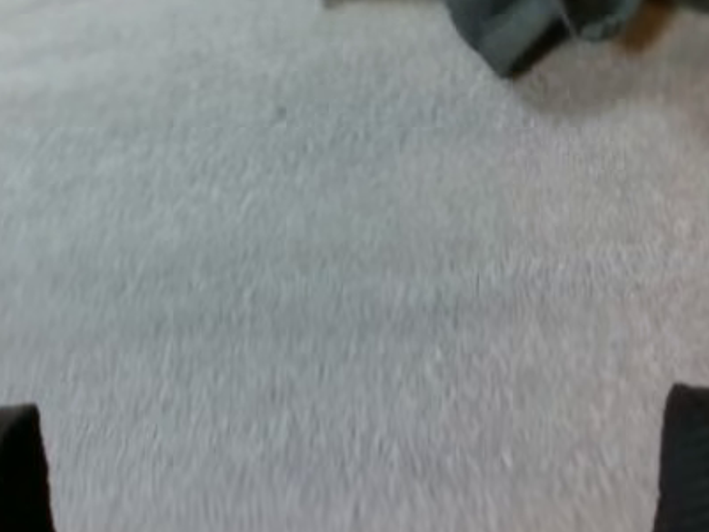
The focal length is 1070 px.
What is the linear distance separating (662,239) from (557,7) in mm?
98

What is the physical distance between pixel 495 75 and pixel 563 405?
14.7 cm

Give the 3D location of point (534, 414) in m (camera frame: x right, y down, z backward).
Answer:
(0.066, 0.055, -0.404)

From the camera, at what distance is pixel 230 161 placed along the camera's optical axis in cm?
51.4

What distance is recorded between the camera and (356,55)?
19.73 inches

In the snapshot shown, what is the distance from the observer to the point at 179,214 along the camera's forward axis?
518 mm

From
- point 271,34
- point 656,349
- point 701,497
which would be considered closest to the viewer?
point 701,497

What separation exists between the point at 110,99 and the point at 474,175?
22.2 cm

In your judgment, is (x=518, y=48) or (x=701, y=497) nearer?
(x=701, y=497)

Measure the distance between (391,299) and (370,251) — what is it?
2.5 cm

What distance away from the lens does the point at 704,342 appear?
388mm

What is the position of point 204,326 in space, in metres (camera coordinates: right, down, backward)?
(-0.068, 0.027, -0.487)

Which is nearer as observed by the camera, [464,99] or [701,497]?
[701,497]

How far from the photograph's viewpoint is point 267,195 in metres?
0.497

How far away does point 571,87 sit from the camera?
44.7 centimetres

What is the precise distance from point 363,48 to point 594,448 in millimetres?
215

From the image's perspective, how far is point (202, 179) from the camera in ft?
1.704

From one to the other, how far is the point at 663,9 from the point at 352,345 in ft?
0.609

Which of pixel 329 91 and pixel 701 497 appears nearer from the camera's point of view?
pixel 701 497

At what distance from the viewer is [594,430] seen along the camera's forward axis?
1.287 feet

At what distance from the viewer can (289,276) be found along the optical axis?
475mm

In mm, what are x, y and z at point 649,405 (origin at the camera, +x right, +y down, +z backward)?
(103, 49, -387)

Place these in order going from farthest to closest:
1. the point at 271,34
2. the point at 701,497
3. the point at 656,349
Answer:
the point at 271,34, the point at 656,349, the point at 701,497
